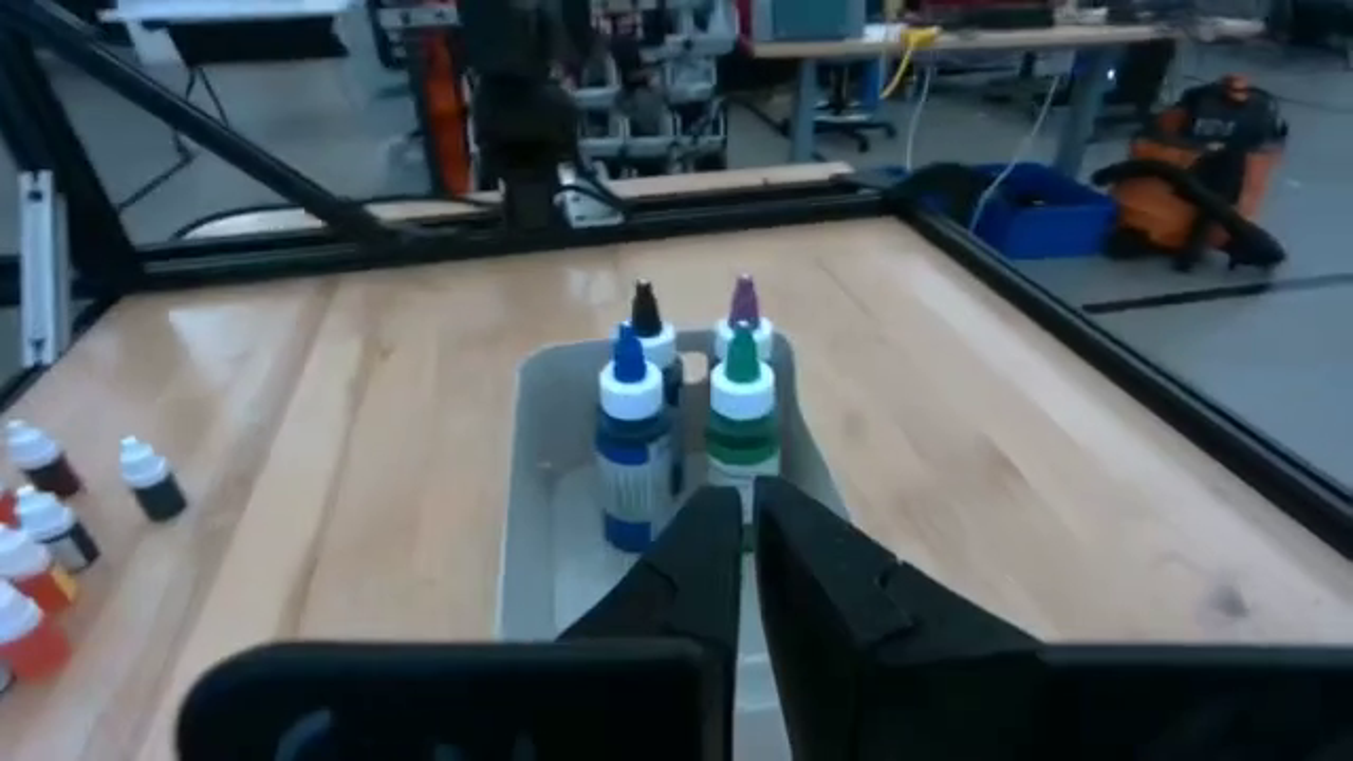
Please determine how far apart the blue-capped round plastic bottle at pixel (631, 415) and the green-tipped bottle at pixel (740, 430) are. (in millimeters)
47 millimeters
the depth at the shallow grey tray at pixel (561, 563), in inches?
13.1 inches
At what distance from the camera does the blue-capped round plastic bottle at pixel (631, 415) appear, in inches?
11.5 inches
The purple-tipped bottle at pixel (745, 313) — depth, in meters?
0.312 meters
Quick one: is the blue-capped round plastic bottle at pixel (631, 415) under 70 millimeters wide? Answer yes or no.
yes
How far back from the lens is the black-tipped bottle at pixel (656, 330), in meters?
0.315 meters
